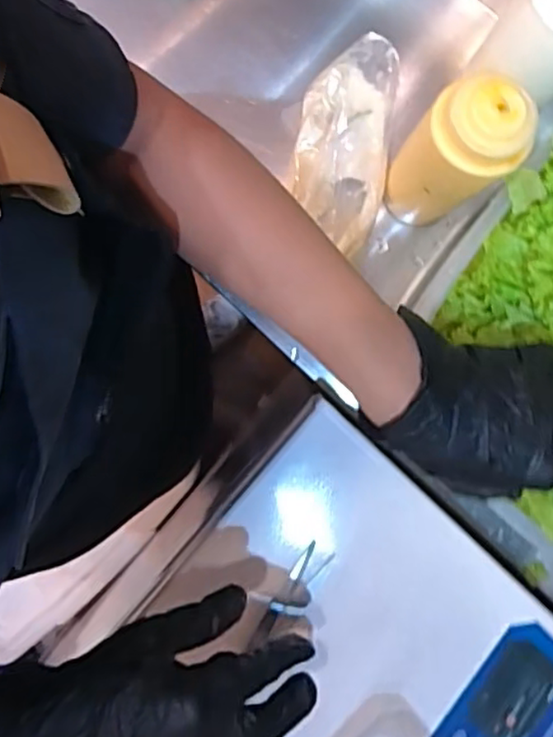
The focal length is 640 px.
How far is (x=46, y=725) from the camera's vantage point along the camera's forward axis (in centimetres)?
40.1

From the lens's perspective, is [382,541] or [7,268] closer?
[7,268]

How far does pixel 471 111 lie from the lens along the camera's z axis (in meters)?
0.355

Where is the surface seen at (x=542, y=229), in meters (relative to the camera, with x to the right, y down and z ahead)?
(0.177, -0.097, 0.407)

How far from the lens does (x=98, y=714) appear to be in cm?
40.4

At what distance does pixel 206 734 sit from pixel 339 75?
44.7 cm

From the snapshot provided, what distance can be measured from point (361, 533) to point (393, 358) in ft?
0.776

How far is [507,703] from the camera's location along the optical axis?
1.776ft

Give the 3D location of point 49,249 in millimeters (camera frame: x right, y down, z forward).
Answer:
(-90, -52, 252)

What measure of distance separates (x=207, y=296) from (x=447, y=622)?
82.7 cm

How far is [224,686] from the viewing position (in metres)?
0.420

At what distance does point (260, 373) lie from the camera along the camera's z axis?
1.319 meters

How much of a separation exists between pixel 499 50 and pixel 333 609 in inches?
16.93

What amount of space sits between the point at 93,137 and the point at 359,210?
0.292 metres

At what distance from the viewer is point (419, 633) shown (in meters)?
0.542

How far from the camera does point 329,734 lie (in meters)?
0.543

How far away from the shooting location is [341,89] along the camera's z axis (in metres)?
0.500

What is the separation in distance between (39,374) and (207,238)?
12.6cm

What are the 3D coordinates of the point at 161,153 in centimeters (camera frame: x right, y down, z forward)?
(-6.2, -11.8, 32.2)
